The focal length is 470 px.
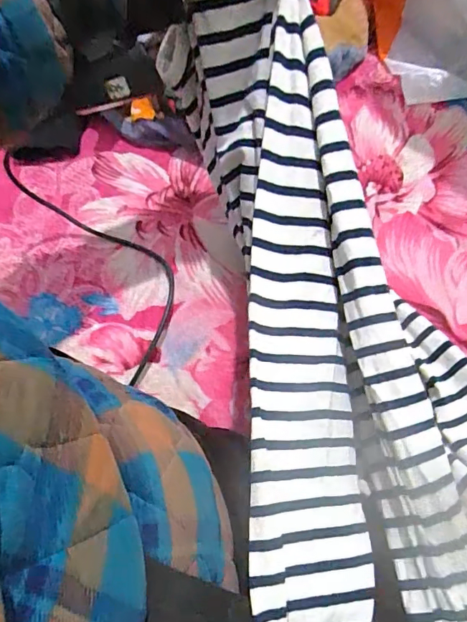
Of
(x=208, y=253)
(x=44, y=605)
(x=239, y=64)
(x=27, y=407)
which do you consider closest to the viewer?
(x=44, y=605)

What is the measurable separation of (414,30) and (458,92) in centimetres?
9.3

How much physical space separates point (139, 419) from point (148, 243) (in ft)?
0.95

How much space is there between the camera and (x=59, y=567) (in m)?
0.18

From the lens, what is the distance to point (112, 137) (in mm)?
655

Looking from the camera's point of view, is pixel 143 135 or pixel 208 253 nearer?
pixel 208 253

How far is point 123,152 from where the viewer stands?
0.66 meters

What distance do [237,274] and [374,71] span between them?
34.0cm

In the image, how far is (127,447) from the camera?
0.904ft

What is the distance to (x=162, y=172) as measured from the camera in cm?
60.8

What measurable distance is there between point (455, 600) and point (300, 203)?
31.0cm

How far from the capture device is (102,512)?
20.2cm

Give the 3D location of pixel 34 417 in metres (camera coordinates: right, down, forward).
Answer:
(-0.080, 0.044, 0.196)

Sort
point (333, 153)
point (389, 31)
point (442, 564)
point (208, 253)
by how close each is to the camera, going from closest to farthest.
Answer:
point (442, 564) < point (333, 153) < point (208, 253) < point (389, 31)

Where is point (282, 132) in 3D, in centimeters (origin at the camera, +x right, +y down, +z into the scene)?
(4.0, -13.5, 38.4)

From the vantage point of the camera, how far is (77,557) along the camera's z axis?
185 mm

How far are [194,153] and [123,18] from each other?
0.652ft

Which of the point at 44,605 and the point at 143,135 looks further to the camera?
the point at 143,135

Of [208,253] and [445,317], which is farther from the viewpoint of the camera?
[208,253]

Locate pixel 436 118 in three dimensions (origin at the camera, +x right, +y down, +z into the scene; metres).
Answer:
(0.239, -0.222, 0.562)

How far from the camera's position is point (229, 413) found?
1.483 ft

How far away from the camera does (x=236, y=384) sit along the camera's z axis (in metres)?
0.46

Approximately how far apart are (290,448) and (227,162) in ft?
0.85
